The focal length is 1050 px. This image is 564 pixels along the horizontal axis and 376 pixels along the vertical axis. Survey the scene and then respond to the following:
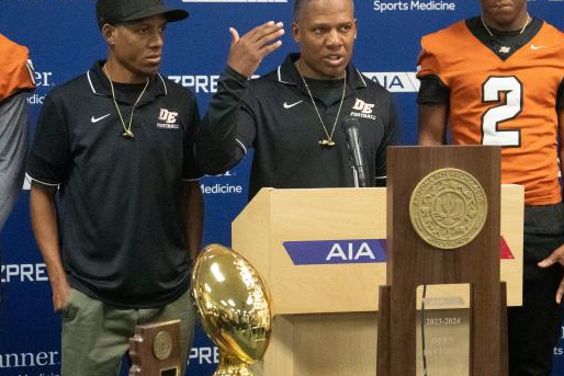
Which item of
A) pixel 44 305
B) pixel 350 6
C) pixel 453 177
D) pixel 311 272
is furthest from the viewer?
pixel 44 305

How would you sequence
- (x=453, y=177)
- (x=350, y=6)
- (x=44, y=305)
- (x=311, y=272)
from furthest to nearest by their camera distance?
1. (x=44, y=305)
2. (x=350, y=6)
3. (x=311, y=272)
4. (x=453, y=177)

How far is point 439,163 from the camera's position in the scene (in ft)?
4.94

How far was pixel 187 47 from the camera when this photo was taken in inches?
128

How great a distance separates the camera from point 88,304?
2.39m

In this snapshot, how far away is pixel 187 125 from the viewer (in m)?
2.47

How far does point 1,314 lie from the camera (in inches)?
126

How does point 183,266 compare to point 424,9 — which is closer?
point 183,266

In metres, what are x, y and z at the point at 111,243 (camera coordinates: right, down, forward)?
(-0.39, 0.13, 2.39)

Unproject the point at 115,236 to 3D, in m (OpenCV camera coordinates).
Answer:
(-0.38, 0.11, 2.39)

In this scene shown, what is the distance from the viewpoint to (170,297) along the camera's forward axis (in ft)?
8.06

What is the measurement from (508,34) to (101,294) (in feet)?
3.87

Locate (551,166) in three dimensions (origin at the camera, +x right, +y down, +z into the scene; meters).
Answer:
(0.66, -0.05, 2.58)

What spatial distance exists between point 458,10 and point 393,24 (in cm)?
22

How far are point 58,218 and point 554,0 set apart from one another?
1789 mm

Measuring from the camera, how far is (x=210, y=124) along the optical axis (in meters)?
2.22

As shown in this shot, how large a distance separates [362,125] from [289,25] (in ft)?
2.96

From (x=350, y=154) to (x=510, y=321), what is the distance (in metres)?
0.94

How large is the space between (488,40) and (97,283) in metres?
1.13

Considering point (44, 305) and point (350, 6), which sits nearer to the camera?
point (350, 6)

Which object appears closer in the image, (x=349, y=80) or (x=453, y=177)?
(x=453, y=177)

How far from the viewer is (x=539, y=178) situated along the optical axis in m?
2.56

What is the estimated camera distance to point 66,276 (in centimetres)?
245
